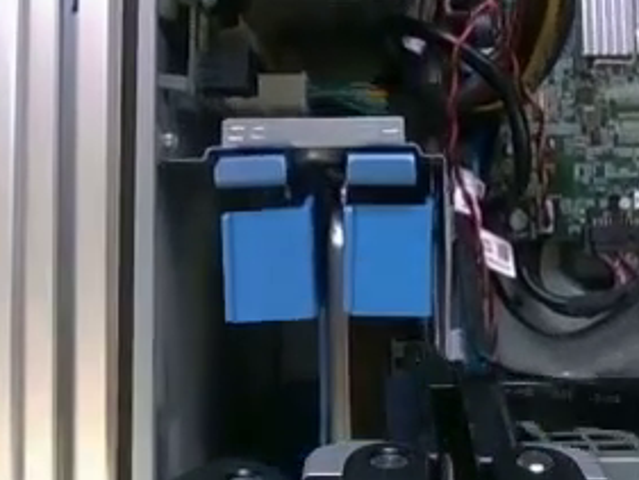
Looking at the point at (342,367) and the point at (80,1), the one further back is the point at (80,1).
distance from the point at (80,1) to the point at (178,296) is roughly 20.5 cm
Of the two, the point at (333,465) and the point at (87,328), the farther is the point at (87,328).
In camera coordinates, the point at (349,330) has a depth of 22.1 cm.
